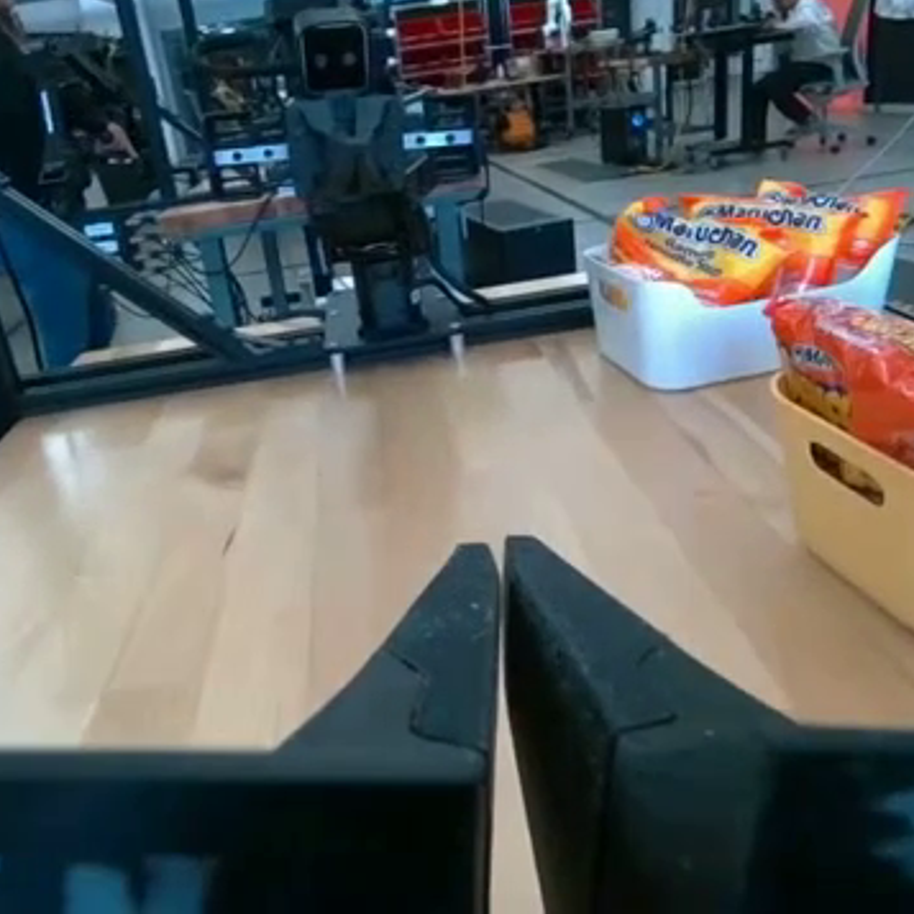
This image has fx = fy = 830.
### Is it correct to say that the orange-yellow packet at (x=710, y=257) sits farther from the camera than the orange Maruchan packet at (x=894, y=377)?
yes

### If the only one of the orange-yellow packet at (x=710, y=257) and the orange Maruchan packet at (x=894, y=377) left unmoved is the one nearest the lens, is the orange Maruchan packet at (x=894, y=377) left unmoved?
yes

